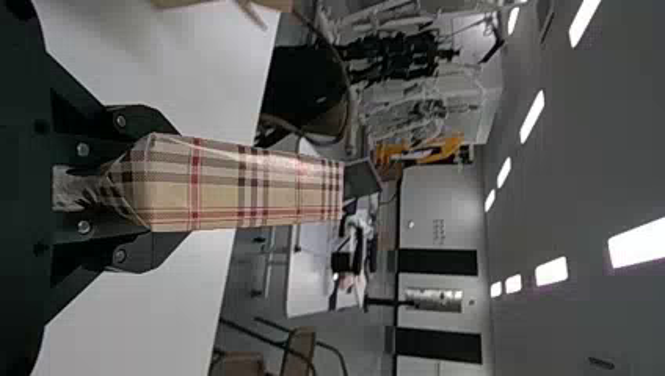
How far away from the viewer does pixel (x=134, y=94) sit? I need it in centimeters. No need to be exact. 38 cm
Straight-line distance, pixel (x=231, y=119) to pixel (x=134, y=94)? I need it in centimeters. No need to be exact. 20 cm
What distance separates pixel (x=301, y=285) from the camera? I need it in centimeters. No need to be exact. 116 cm
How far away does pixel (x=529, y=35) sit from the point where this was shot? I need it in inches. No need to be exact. 213 in
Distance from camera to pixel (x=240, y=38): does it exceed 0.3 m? yes
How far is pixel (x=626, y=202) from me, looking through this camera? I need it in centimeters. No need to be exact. 290 cm
